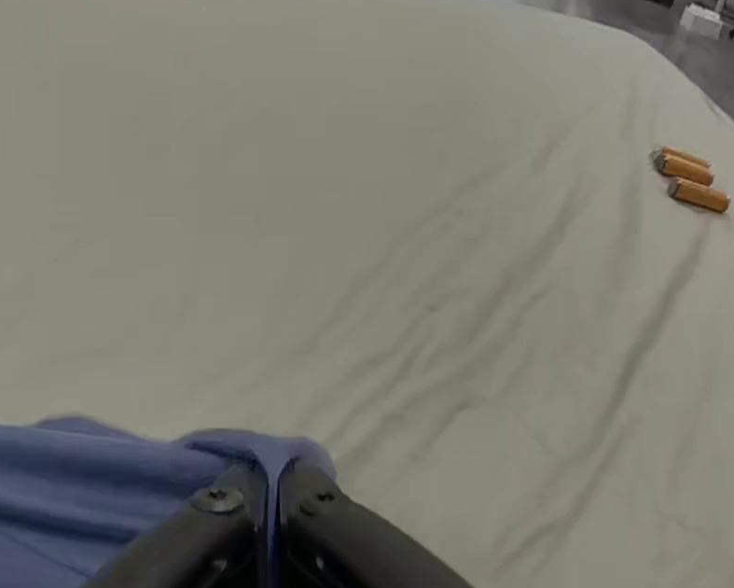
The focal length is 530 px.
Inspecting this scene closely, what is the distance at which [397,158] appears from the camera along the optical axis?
472mm

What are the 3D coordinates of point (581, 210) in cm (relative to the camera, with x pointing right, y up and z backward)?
(19.6, 7.1, -45.5)

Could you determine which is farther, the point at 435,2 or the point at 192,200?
the point at 435,2

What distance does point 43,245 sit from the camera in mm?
343

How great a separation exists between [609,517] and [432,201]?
0.901ft

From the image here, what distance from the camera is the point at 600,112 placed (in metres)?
0.605

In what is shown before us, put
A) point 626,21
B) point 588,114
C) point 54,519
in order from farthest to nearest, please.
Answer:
point 626,21 → point 588,114 → point 54,519

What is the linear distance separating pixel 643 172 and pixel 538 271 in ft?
0.793

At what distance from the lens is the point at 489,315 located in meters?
0.358

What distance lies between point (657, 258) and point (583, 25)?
2.156 feet

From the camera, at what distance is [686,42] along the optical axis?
3075 millimetres

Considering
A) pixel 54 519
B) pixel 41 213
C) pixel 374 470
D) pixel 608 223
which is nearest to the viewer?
pixel 54 519

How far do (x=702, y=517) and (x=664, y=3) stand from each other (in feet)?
16.291

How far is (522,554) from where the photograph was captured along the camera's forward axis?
0.832 feet

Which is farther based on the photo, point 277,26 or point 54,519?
point 277,26

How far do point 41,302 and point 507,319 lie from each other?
12.50 inches

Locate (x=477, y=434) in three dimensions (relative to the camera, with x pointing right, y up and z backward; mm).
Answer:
(64, -81, -298)

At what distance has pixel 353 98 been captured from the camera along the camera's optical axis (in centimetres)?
53.8

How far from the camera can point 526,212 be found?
1.451 feet

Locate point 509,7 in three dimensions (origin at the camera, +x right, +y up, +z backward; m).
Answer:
(0.278, 0.513, -0.860)

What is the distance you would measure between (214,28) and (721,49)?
4155mm

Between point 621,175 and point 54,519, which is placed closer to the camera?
point 54,519

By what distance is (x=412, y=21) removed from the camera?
734 millimetres
